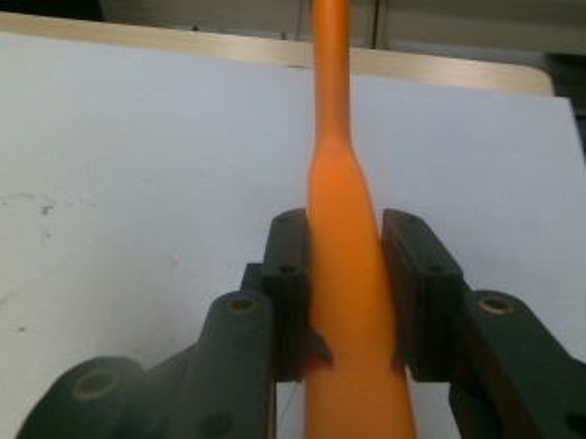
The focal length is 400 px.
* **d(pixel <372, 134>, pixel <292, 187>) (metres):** 0.080
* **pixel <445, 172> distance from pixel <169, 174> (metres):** 0.186
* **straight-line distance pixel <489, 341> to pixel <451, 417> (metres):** 0.120
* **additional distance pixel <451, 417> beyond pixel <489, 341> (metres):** 0.097
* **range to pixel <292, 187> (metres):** 0.258
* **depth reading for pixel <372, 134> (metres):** 0.292
